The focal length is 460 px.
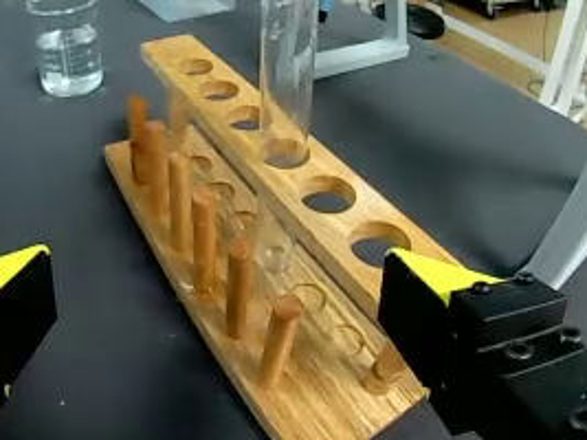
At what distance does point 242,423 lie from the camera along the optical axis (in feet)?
0.63

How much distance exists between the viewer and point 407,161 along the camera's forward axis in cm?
33.7

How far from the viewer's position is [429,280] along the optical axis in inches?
3.79

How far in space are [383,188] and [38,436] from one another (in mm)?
254

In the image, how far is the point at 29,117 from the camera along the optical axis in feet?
1.09

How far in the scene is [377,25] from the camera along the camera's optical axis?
20.98 inches

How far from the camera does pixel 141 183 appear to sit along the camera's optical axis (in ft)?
0.87

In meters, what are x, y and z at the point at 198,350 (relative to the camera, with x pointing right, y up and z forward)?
(-0.043, -0.065, 0.217)

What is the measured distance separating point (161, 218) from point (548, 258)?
0.22 metres

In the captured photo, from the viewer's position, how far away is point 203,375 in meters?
0.21

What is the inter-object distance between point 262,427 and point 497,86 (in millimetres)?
400

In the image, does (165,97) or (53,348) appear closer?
(53,348)

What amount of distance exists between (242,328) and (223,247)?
5.1 centimetres

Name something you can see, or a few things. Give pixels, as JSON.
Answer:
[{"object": "wooden rack", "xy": [267, 306]}, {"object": "glass beaker", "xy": [69, 40]}]

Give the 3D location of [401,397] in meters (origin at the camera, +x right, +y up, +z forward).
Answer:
(0.049, -0.080, 0.192)

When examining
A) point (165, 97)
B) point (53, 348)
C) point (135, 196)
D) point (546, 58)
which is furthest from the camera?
point (546, 58)

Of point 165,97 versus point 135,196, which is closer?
point 135,196

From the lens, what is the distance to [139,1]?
1.753ft
